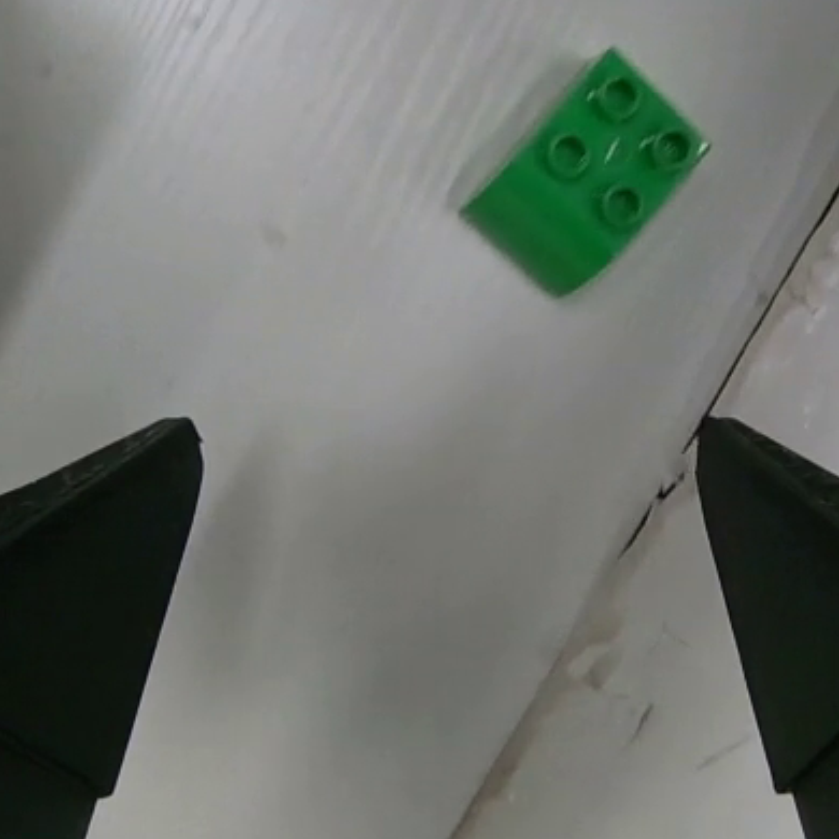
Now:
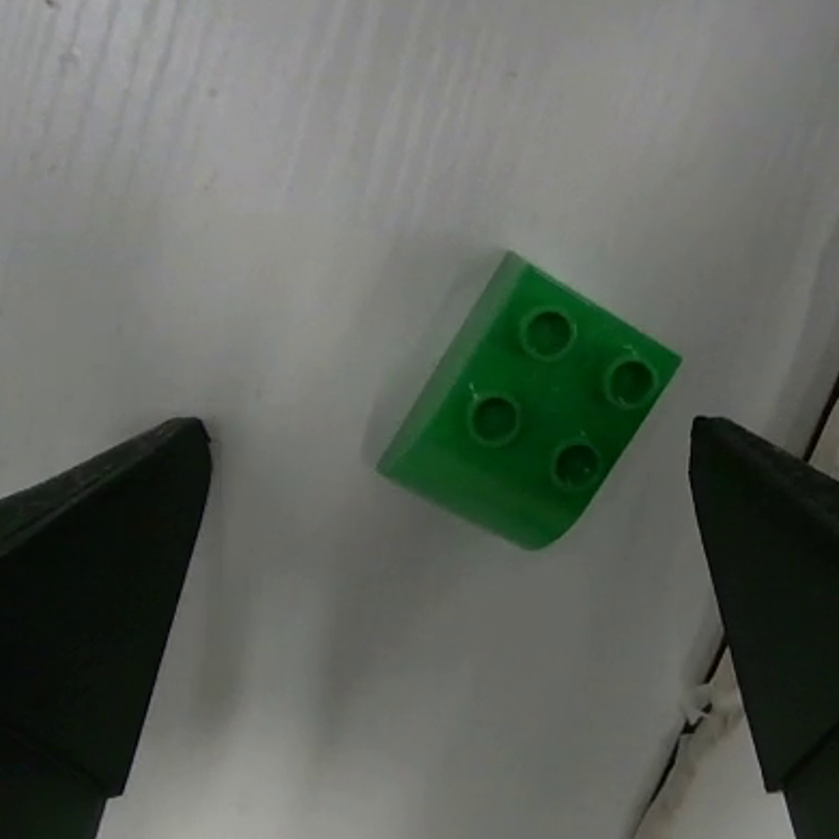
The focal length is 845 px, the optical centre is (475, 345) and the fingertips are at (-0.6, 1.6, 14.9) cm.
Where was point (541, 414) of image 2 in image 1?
[603, 159]
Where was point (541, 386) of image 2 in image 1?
[607, 136]
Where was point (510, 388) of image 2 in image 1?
[585, 132]
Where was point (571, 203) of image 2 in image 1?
[646, 27]
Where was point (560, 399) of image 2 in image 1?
[619, 151]
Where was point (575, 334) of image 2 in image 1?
[639, 102]
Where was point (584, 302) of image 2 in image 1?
[648, 84]
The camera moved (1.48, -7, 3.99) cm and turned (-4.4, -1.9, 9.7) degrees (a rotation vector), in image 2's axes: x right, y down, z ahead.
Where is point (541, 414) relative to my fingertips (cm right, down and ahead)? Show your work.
In image 1: (603, 159)
Lens distortion: small
Without the rotation = (603, 159) rotated by (4.4, 1.9, -9.7) degrees = (595, 67)
Parallax in y = 67 - 414 = -347 px
Pixels from centre = 67 - 345 = -278 px
Depth = (focal length * move down - pixels from centre * move ahead) / parallax = (845 * (-7) - (-278) * 3.99) / (-347) = (-5915 - (-1109.22)) / (-347) = -4805.78 / (-347) = 13.8 cm
Right of the camera = (x - centre x) * depth / focal length = (541 - 475) * 13.8 / 845 = 1.1 cm
Down from the camera = (y - centre y) * depth / focal length = (414 - 345) * 13.8 / 845 = 1.1 cm
Offset = (right, down, depth) - fingertips = (1.1, 1.1, 13.8) - (-0.6, 1.6, 14.9) = (1.7, -0.5, -1.1) cm
Between the fingers? maybe
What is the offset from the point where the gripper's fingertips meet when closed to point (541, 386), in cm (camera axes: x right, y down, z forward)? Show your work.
In image 1: (607, 136)
Lens distortion: small
Without the rotation = (607, 136) rotated by (4.4, 1.9, -9.7) degrees = (595, 42)
Parallax in y = 42 - 386 = -344 px
Pixels from centre = 42 - 345 = -303 px
Depth = (focal length * move down - pixels from centre * move ahead) / parallax = (845 * (-7) - (-303) * 3.99) / (-344) = (-5915 - (-1208.97)) / (-344) = -4706.03 / (-344) = 13.7 cm
Right of the camera = (x - centre x) * depth / focal length = (541 - 475) * 13.7 / 845 = 1.1 cm
Down from the camera = (y - centre y) * depth / focal length = (386 - 345) * 13.7 / 845 = 0.7 cm
Offset = (right, down, depth) - fingertips = (1.1, 0.7, 13.7) - (-0.6, 1.6, 14.9) = (1.7, -0.9, -1.2) cm
Between the fingers? maybe
